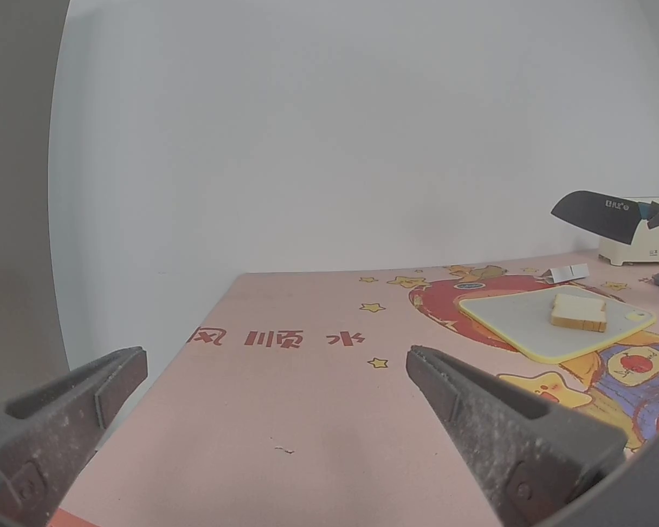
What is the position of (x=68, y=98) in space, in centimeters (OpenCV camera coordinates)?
(-67.8, -42.0, 46.1)

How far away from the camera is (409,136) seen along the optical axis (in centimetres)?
63.5

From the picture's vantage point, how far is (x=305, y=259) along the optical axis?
64.7 centimetres

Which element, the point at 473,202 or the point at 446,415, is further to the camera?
the point at 473,202

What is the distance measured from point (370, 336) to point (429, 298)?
0.18m

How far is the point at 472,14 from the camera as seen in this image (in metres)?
0.60

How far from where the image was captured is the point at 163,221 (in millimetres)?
580

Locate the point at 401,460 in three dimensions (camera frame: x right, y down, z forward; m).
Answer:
(0.049, 0.124, 0.166)

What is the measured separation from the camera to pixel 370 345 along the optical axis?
1.047ft

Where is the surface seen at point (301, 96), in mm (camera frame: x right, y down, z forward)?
(-53, -381, 578)

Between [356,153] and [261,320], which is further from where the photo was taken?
[356,153]

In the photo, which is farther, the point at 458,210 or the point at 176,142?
the point at 458,210

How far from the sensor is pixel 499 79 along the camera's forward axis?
64.8cm

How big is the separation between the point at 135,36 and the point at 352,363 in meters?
0.86

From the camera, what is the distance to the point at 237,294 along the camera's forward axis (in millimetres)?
474

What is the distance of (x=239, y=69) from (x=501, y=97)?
0.70 m

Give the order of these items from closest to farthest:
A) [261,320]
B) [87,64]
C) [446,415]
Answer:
[446,415], [261,320], [87,64]

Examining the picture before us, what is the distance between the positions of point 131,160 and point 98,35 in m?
0.40

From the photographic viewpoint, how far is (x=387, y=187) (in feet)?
2.12

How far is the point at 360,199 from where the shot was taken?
642 millimetres

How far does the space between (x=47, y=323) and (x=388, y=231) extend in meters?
0.78

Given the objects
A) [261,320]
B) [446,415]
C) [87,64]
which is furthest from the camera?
[87,64]

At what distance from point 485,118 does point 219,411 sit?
83.3cm
